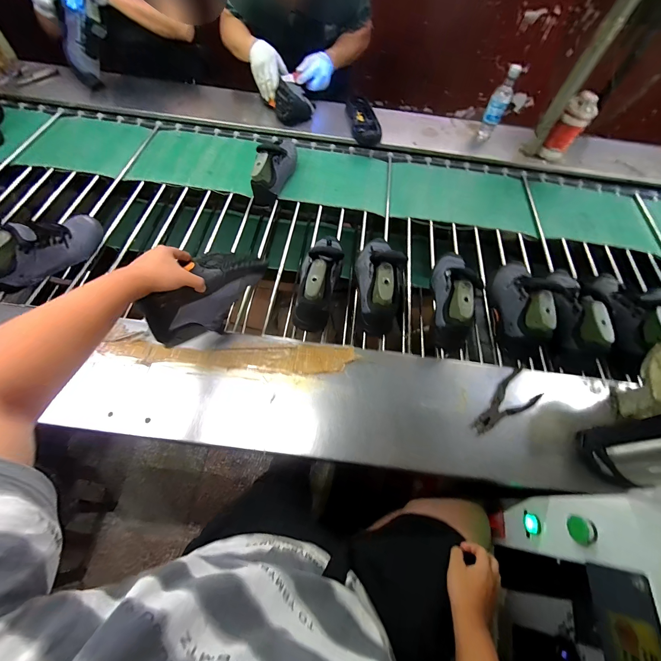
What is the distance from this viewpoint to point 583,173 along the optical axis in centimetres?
117.8

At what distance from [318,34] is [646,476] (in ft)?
5.81

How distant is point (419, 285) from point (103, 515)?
1515mm

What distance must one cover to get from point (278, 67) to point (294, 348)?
1115 mm

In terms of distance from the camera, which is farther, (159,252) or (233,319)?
(233,319)

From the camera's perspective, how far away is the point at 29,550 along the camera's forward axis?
205mm

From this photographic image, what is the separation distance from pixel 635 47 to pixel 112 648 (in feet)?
7.12

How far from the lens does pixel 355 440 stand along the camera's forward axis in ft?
1.93

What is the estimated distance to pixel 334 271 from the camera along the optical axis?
701 mm

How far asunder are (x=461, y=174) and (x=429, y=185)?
17.2cm

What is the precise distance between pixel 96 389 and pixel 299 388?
40.8 cm

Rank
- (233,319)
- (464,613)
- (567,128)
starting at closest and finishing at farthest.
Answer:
(464,613) → (233,319) → (567,128)

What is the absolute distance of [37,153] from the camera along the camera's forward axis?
1.06 m

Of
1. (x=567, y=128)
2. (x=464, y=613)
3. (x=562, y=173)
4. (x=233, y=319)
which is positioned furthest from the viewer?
(x=562, y=173)

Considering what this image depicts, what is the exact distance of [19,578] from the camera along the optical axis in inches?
7.38

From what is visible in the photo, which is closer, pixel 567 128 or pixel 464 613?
pixel 464 613

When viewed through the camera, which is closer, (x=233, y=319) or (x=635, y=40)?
(x=233, y=319)

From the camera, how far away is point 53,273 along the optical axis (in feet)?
2.56

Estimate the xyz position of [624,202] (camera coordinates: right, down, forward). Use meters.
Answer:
(1.131, -0.492, 1.176)

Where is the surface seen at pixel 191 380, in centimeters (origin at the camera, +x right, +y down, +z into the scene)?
(-29.0, 10.4, 63.6)

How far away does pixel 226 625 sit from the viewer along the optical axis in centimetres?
25.7

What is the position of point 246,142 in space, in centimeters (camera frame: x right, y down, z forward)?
(-31.2, -69.4, 112.6)

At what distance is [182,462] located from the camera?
4.078 ft
